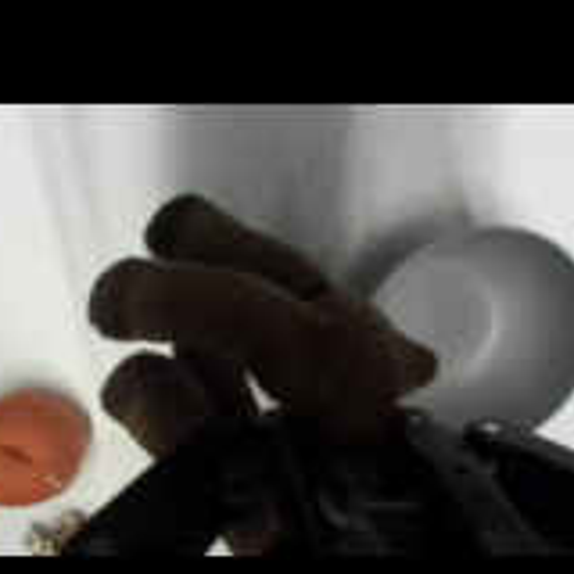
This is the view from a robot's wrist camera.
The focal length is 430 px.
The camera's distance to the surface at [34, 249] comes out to 34 cm.
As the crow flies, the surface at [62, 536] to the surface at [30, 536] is 3 cm.
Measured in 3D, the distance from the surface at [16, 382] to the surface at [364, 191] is 33 cm.
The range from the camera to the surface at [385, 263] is 36 cm.
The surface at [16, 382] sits 35 cm from the camera.
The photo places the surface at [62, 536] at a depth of 38 cm.
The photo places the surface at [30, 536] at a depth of 37 cm.
